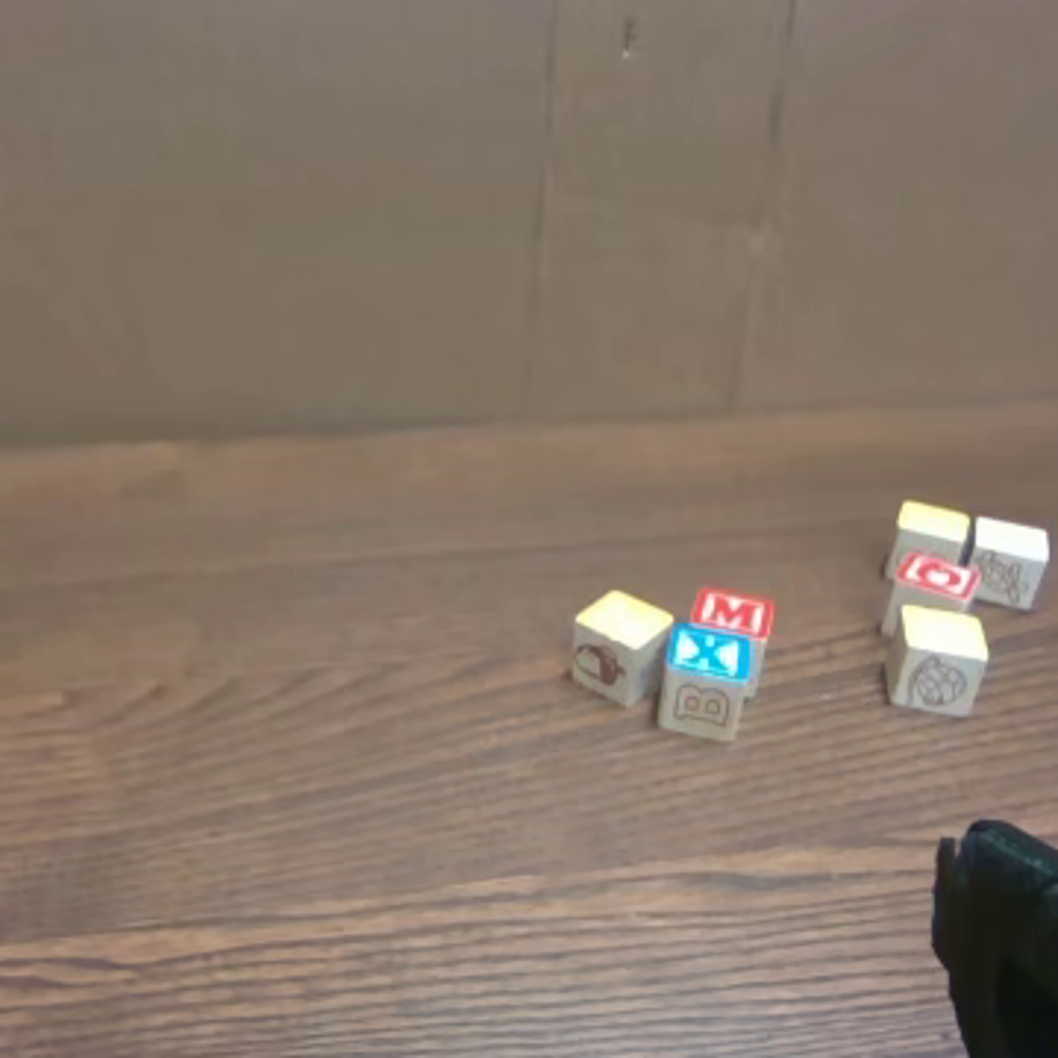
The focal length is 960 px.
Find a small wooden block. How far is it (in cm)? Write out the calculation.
Position in the image: (938, 650)
Edges: (925, 711), (947, 613)
Apparent size = sqrt((947 - 925)**2 + (711 - 613)**2) = 100 px
True size ~ 4.0 cm
Distance = focal length * true size / apparent size = 960 * 4.0 / 100 = 38.4 cm
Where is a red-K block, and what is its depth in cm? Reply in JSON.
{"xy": [727, 612], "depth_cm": 39.1}
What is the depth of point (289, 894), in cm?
30.2
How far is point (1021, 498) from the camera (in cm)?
55.1
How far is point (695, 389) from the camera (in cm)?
65.6
